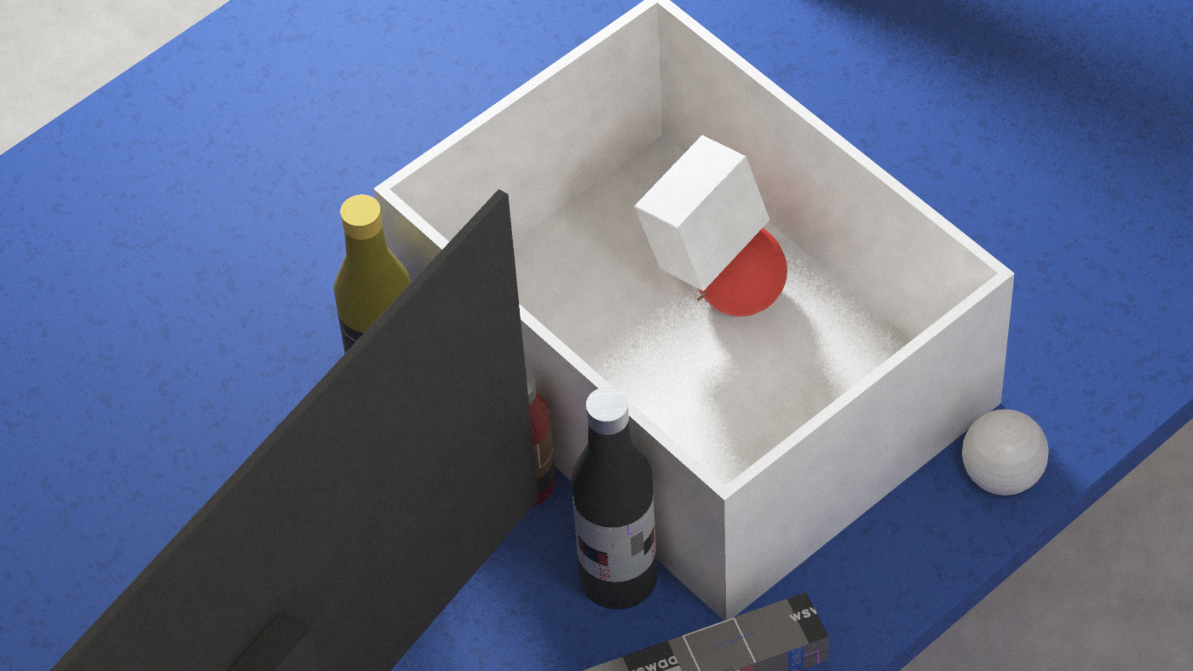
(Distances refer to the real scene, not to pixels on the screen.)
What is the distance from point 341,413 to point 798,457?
419mm

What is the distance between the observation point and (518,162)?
8.623ft

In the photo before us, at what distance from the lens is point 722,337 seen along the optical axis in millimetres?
2630

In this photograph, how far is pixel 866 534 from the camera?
8.252ft

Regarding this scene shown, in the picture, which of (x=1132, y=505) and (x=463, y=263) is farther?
(x=1132, y=505)

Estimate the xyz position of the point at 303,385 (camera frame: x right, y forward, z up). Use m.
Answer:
(-0.237, 2.622, -0.040)

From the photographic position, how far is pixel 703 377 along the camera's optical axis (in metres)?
2.61

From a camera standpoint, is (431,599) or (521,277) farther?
(521,277)

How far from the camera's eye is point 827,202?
259.8cm

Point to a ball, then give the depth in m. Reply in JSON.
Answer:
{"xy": [1005, 452], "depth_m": 2.482}

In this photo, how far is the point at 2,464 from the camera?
2.59 meters

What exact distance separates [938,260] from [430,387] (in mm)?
497

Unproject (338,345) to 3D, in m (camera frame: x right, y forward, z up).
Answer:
(-0.211, 2.645, -0.008)

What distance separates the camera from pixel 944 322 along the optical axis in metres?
2.42

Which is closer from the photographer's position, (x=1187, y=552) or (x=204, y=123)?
(x=204, y=123)

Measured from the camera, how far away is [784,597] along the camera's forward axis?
2484 millimetres

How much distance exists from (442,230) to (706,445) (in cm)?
27.6

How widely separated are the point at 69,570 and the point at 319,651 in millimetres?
352
